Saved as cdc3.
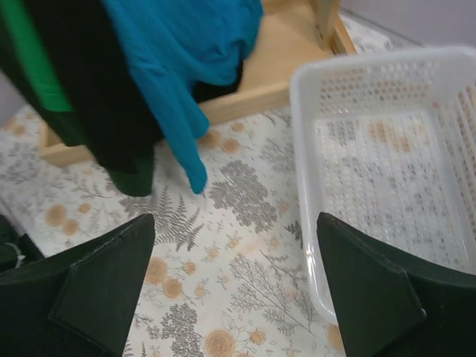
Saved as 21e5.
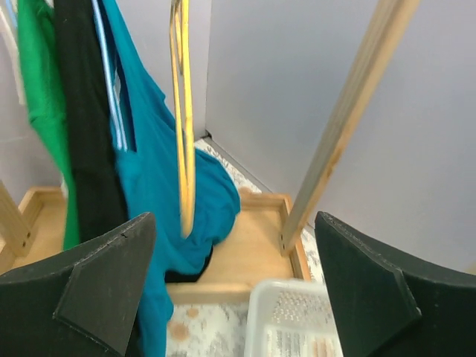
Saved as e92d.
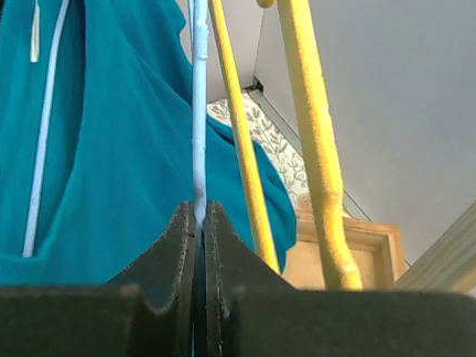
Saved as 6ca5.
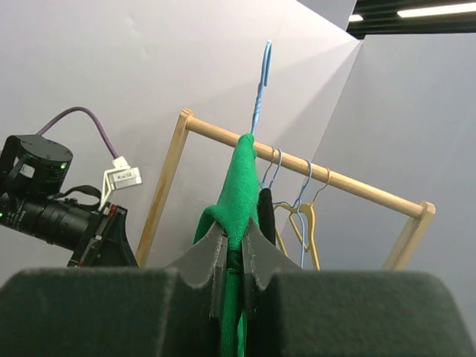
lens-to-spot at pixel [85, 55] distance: 64.1 cm
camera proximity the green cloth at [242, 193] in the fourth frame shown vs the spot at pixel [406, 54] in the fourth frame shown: The green cloth at [242, 193] in the fourth frame shown
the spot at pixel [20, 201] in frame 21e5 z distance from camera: 65.2 cm
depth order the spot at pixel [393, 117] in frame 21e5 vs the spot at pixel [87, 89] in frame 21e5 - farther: The spot at pixel [393, 117] in frame 21e5
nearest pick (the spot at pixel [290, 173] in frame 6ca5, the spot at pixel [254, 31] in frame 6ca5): The spot at pixel [254, 31] in frame 6ca5
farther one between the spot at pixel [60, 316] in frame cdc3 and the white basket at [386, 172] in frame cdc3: The white basket at [386, 172] in frame cdc3
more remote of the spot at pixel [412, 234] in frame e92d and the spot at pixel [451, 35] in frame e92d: The spot at pixel [412, 234] in frame e92d
